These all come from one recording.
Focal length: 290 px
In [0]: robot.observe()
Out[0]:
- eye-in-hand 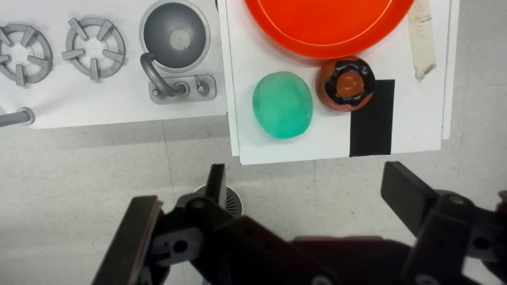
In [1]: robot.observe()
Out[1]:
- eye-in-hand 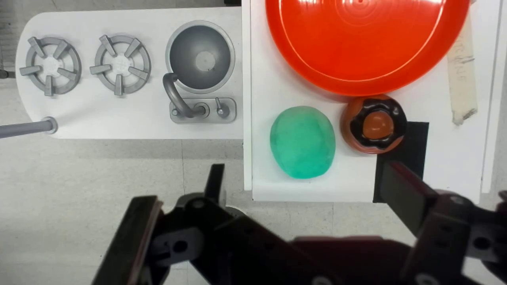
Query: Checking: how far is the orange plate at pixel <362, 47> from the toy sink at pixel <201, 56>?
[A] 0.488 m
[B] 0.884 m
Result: [A]
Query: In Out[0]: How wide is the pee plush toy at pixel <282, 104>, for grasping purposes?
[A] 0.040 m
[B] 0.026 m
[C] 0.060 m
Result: [C]
